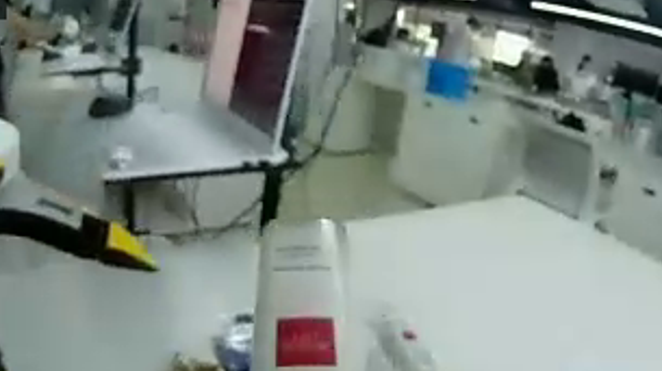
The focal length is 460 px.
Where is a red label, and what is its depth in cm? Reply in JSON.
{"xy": [304, 337], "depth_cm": 11.6}
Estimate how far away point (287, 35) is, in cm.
61.6
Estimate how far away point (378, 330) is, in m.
0.521
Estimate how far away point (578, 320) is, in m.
0.590
